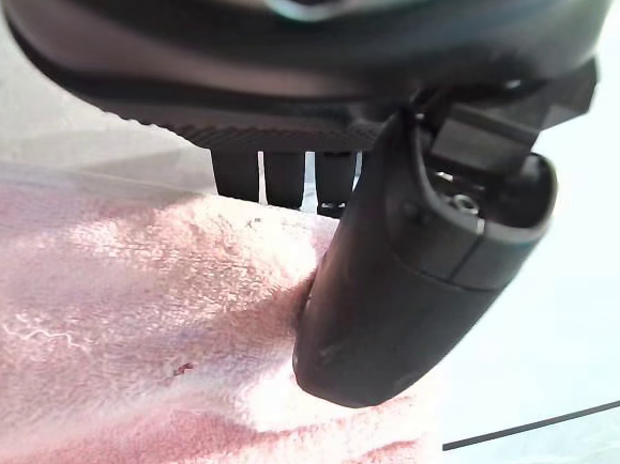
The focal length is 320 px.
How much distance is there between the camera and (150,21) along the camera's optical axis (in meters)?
0.044

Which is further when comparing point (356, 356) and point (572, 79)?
point (356, 356)

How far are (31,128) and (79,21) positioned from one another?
0.562ft

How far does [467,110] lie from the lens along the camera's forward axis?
0.051 m

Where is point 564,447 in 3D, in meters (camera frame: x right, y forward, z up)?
(0.230, 0.282, -0.195)

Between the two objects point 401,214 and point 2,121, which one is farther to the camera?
point 2,121

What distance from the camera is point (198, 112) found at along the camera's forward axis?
5.7cm

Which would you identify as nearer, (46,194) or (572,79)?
(572,79)

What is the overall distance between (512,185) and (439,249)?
1.9 cm

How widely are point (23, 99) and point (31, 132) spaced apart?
0.017 m

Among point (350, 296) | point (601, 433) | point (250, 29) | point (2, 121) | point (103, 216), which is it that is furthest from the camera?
point (601, 433)

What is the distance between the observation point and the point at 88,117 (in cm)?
17.9

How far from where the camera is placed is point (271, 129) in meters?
0.076

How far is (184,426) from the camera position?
0.359 feet

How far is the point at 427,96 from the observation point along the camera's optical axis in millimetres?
53

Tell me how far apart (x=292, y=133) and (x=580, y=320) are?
338 mm

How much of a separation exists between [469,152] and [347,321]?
0.040 metres

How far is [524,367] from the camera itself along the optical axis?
0.890 ft

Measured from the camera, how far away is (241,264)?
0.097 m

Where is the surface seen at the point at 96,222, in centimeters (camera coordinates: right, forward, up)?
(-6.5, 10.0, 0.3)

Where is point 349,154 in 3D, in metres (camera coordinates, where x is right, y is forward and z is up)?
(0.014, 0.111, 0.027)

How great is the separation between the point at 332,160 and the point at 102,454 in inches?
5.00

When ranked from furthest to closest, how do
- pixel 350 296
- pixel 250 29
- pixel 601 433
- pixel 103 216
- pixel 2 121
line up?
pixel 601 433 → pixel 2 121 → pixel 103 216 → pixel 350 296 → pixel 250 29
